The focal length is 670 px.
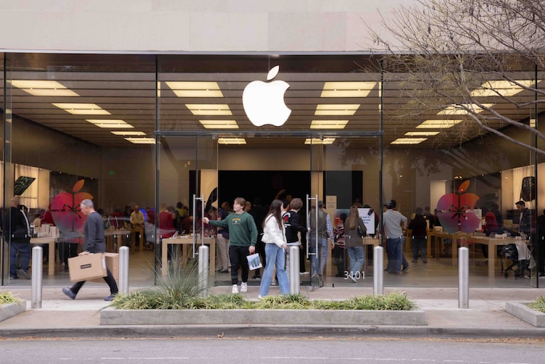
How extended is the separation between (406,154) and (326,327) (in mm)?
6834

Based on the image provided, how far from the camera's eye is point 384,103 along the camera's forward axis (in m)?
14.9

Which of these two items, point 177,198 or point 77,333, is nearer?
point 77,333

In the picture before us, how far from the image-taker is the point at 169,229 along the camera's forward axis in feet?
48.9

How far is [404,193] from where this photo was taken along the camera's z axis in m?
15.3

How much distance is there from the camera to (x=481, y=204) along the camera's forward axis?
1539 cm

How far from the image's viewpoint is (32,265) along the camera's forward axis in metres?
11.1

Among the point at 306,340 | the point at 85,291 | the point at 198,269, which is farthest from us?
the point at 85,291

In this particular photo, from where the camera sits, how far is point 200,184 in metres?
14.7

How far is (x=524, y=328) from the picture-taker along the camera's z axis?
9.50 meters

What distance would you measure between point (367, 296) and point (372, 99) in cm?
611

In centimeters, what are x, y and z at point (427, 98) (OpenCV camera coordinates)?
(288, -156, 1251)

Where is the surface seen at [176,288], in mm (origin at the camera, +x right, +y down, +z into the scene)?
(-1435, 1598, 10044)

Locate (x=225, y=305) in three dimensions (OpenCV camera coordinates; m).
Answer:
(-0.70, 1.84, 9.99)

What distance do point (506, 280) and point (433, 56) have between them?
5860 mm

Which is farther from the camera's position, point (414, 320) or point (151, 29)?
point (151, 29)

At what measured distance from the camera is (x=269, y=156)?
1774cm

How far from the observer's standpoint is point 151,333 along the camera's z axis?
9.39m

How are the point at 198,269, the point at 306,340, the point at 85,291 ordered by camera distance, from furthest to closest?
the point at 85,291
the point at 198,269
the point at 306,340

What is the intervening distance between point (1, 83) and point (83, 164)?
8.40 feet

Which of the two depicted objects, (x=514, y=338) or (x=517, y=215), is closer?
(x=514, y=338)

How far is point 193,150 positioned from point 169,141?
1.95 ft

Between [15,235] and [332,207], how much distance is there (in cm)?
707
